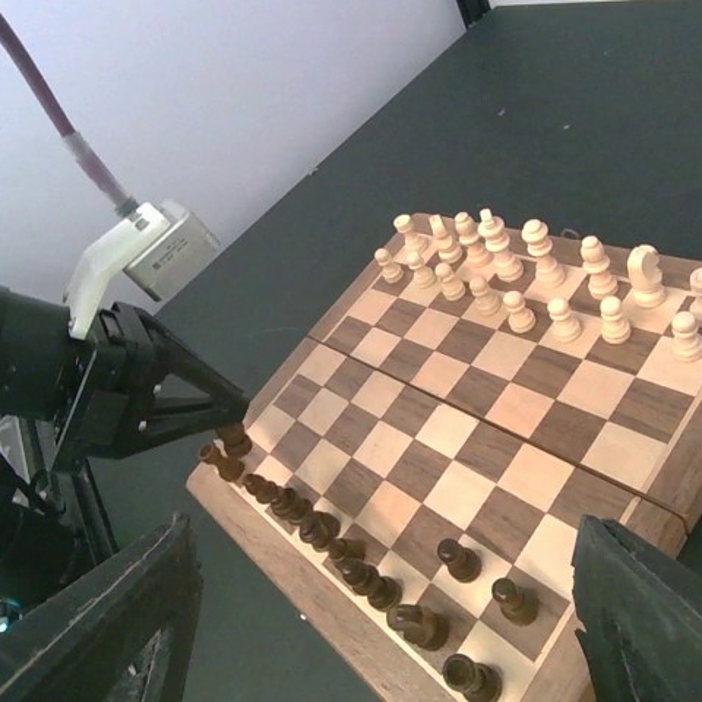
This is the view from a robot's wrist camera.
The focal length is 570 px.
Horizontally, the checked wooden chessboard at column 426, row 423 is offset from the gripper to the right.
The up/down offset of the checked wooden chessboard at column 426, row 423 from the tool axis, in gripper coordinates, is 4.6 inches down.
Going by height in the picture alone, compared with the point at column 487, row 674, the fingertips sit higher.
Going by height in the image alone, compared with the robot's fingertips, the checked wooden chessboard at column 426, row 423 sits higher.
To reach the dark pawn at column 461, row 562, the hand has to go right.
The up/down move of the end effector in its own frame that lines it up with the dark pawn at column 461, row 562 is 5.2 inches down.
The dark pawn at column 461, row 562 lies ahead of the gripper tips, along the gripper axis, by 5.0 inches.
